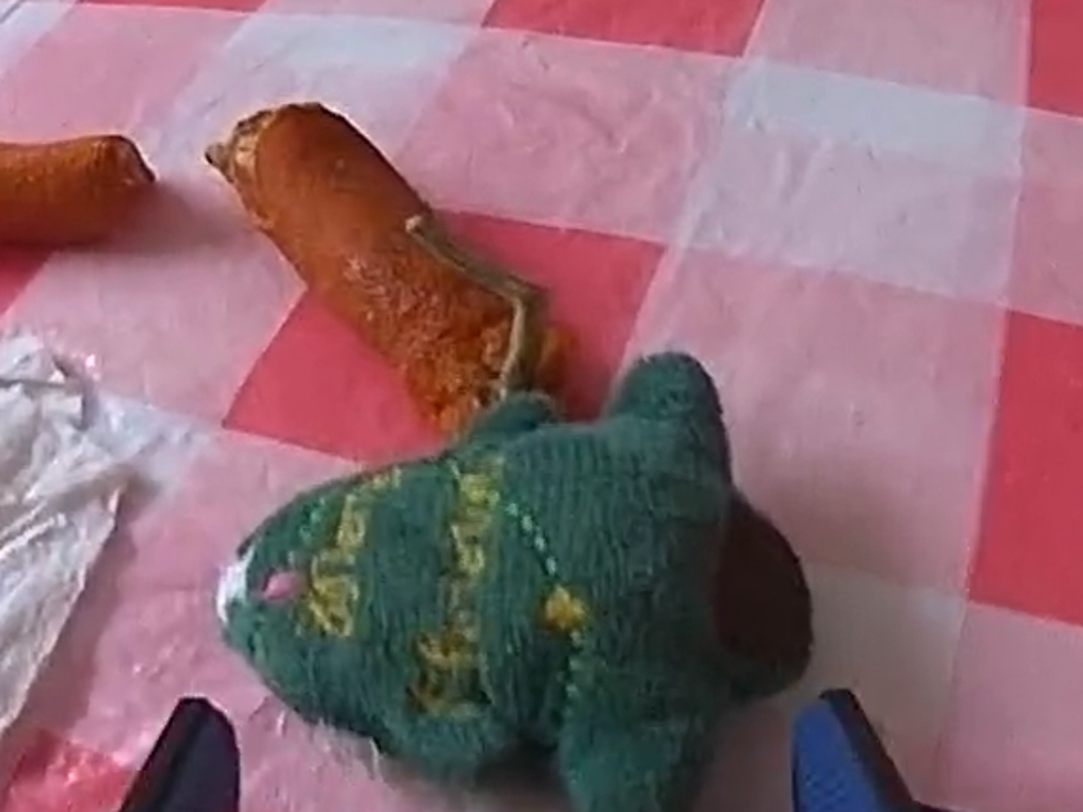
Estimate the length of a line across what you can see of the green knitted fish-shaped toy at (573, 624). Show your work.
Actual span ≈ 5.2 cm
Opposite edges: (349, 731), (770, 531)
Apparent span = sqrt((770 - 349)^2 + (731 - 531)^2) = 466 px
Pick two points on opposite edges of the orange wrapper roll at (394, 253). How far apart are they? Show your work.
Actual span ≈ 2.1 cm
Opposite edges: (333, 309), (436, 216)
Apparent span = sqrt((436 - 333)^2 + (309 - 216)^2) = 139 px
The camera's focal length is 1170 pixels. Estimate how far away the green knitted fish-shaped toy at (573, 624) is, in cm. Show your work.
Distance from the camera = focal length * actual span / apparent span = 1170 * 5.2 / 466 = 13.1 cm
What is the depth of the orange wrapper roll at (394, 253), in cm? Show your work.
Distance from the camera = focal length * actual span / apparent span = 1170 * 2.1 / 139 = 17.7 cm
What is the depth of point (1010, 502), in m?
0.149
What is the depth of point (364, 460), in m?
0.168
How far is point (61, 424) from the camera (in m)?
0.176
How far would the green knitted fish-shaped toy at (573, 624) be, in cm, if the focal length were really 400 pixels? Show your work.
Distance from the camera = focal length * actual span / apparent span = 400 * 5.2 / 466 = 4.5 cm
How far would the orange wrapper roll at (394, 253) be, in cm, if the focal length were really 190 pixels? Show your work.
Distance from the camera = focal length * actual span / apparent span = 190 * 2.1 / 139 = 2.9 cm
